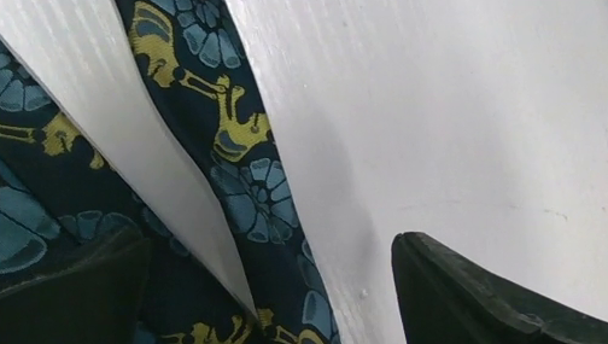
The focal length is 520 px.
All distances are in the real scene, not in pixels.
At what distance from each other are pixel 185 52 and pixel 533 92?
121 millimetres

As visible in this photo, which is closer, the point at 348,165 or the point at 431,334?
the point at 431,334

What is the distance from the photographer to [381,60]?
0.17 metres

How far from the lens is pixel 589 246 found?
206 mm

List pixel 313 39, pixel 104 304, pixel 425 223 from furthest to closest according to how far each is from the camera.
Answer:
pixel 425 223 → pixel 313 39 → pixel 104 304

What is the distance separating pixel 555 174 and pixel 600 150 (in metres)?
0.02

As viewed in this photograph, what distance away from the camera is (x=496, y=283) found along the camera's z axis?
0.10 meters

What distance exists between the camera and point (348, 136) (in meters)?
0.17

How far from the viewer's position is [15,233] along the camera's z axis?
5.61 inches

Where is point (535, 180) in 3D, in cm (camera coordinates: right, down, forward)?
(8.4, 0.3, 19.4)

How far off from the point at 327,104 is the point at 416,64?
0.109ft

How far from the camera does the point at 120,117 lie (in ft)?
0.50

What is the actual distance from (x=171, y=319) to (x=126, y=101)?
2.67 inches

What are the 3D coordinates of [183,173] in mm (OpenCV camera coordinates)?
(-37, 0, 160)

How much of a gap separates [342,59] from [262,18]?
2.8 centimetres

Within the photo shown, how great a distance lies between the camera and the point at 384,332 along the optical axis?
18.8cm

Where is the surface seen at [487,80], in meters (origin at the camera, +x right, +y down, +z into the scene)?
(0.063, -0.031, 0.181)

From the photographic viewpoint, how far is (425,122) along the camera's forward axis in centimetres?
17.8

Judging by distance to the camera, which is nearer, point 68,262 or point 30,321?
point 30,321

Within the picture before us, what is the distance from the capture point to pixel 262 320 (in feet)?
0.54

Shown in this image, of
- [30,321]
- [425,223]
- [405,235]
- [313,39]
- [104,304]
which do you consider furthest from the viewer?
[425,223]

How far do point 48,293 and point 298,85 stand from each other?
0.327ft

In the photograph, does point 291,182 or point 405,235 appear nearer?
point 405,235
